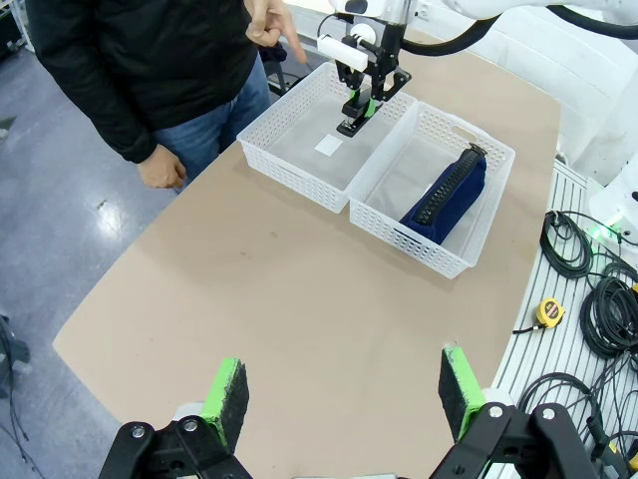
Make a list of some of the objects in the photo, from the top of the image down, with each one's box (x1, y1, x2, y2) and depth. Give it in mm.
- white plastic basket: [238, 63, 416, 213]; 661 mm
- white plastic basket: [350, 103, 515, 278]; 686 mm
- white square paper: [315, 135, 343, 157]; 665 mm
- dark blue pouch: [400, 144, 486, 244]; 528 mm
- yellow tape measure: [536, 297, 565, 328]; 627 mm

